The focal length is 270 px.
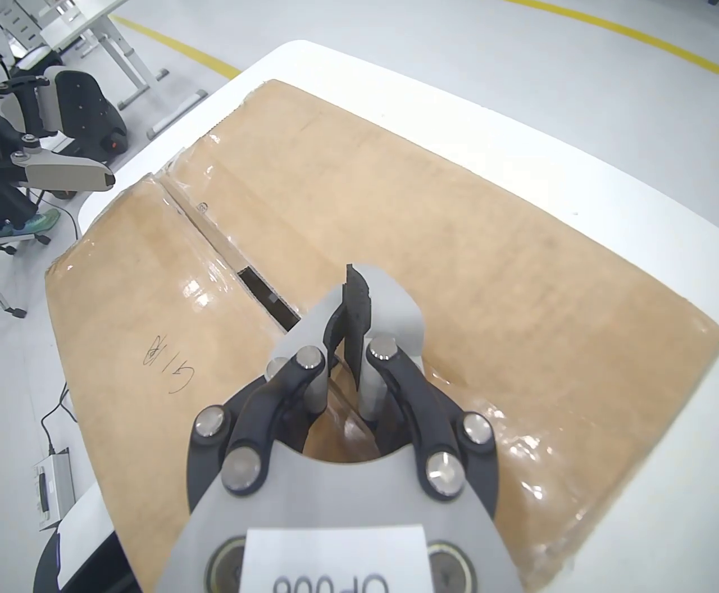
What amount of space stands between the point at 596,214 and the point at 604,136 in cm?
117.8

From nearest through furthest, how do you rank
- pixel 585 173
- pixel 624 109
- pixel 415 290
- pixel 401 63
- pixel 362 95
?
pixel 415 290 < pixel 585 173 < pixel 362 95 < pixel 624 109 < pixel 401 63

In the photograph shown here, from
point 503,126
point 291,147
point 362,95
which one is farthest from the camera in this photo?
point 362,95

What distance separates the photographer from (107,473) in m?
0.12

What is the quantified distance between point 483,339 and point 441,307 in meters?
0.02

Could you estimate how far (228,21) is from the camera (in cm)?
208.0

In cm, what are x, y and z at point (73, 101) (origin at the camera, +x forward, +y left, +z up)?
(20.9, 23.3, 15.8)

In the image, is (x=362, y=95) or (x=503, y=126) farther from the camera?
(x=362, y=95)

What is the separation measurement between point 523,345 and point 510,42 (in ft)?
6.37

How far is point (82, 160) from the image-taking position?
0.17 m

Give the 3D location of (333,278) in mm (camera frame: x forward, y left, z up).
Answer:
(139, 8, 4)

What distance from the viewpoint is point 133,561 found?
10.0 cm

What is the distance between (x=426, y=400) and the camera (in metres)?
0.07

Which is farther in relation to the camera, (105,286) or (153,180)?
(153,180)

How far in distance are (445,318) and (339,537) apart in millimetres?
87

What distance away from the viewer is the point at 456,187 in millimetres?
140

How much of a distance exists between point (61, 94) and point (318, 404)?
1.055ft

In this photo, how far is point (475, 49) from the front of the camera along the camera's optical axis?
1.33 meters

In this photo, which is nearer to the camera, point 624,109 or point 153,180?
point 153,180

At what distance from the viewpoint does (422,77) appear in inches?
52.16

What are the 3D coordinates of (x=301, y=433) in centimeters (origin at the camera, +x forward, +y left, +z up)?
(8.2, 1.4, -4.5)

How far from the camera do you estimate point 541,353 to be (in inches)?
4.15

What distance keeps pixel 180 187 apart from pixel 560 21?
2198 millimetres
